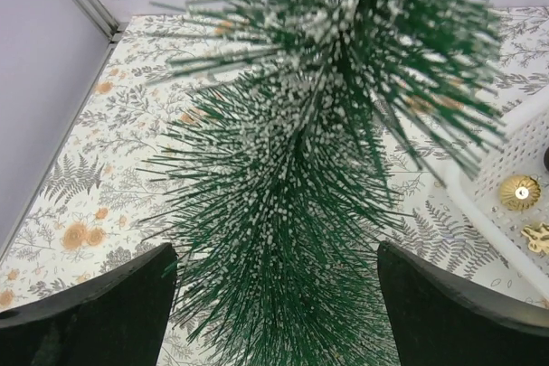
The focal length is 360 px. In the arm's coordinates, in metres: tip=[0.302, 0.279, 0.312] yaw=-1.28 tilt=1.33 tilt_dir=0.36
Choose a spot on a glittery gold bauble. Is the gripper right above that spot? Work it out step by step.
Glittery gold bauble: pixel (520, 192)
Going straight down, the gripper lands at: (352, 332)
Gap right in the picture ~ 0.199 m
Gap up in the picture ~ 0.131 m
Picture right, in the arm's axes = (cos(yaw), sin(yaw)) = (cos(-1.28), sin(-1.28)) = (0.287, -0.958)
Picture up, in the arm's axes = (-sin(yaw), cos(yaw)) = (0.958, 0.287)
Move = gap right * picture right + gap up * picture up = 0.199 * (0.287, -0.958) + 0.131 * (0.958, 0.287) = (0.183, -0.153) m
Target = tip + move = (0.302, 0.279) + (0.183, -0.153) = (0.485, 0.126) m
Length of the move = sqrt(0.183**2 + (-0.153)**2) = 0.239 m
Lined up (within 0.02 m)? 0.239 >= 0.02, so no
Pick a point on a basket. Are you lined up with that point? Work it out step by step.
Basket: pixel (535, 122)
Going straight down, the gripper lands at: (352, 332)
Gap right in the picture ~ 0.213 m
Gap up in the picture ~ 0.183 m
Picture right, in the arm's axes = (cos(yaw), sin(yaw)) = (cos(-1.28), sin(-1.28)) = (0.287, -0.958)
Picture up, in the arm's axes = (-sin(yaw), cos(yaw)) = (0.958, 0.287)
Move = gap right * picture right + gap up * picture up = 0.213 * (0.287, -0.958) + 0.183 * (0.958, 0.287) = (0.236, -0.152) m
Target = tip + move = (0.302, 0.279) + (0.236, -0.152) = (0.538, 0.127) m
Length of the move = sqrt(0.236**2 + (-0.152)**2) = 0.281 m
Lined up (within 0.02 m)? 0.281 >= 0.02, so no
